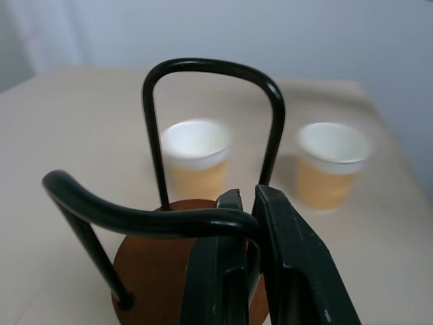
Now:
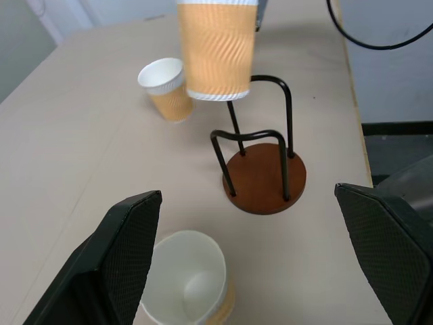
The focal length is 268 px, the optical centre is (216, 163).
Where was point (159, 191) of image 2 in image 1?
on the gripper
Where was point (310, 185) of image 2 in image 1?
out of view
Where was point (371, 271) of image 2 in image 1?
on the gripper
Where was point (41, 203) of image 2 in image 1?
out of view
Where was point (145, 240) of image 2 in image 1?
on the gripper
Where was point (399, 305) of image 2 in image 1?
on the gripper
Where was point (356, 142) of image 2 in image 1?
out of view
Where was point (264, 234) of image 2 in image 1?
out of view
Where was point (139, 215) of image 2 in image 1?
on the gripper
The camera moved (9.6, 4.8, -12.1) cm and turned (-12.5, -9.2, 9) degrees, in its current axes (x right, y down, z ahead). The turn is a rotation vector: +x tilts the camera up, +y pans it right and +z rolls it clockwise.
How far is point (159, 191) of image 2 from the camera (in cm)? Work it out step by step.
Match in image 1: it moves with the camera, so can't triangulate
Depth by eye: about 10.4 cm
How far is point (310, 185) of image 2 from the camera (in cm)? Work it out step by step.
Match in image 1: out of view, so can't triangulate
Depth by eye: about 31.4 cm
